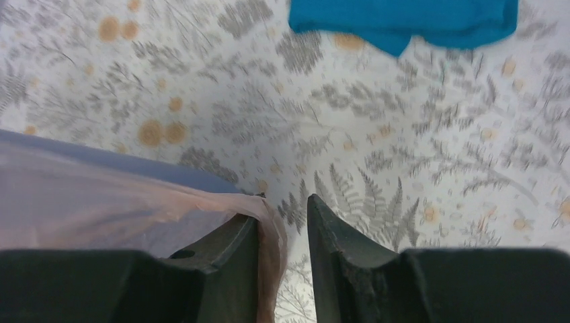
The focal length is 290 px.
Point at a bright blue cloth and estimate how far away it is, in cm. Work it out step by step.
Position in the image: (456, 23)
Endpoints: (292, 28), (515, 28)
Apparent size = 515 - 292 = 223 px
Real size: about 22.3 cm
Distance = focal length * real size / apparent size = 290 * 22.3 / 223 = 29.0 cm
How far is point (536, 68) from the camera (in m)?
0.276
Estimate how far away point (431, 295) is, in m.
0.030
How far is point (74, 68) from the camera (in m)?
0.442
